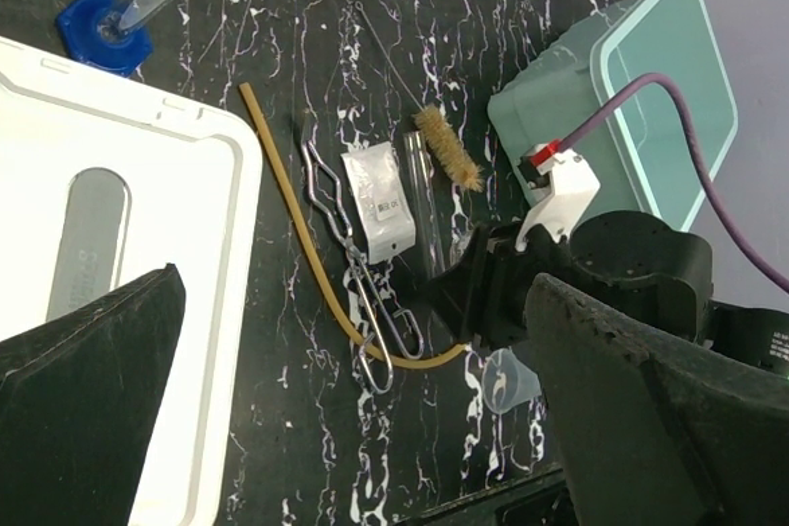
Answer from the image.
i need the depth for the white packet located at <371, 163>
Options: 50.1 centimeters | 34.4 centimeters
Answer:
50.1 centimeters
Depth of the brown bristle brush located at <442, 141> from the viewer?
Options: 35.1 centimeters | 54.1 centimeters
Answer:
54.1 centimeters
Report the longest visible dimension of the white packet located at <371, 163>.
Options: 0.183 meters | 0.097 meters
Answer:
0.097 meters
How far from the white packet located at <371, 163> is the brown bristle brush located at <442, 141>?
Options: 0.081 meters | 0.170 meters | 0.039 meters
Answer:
0.081 meters
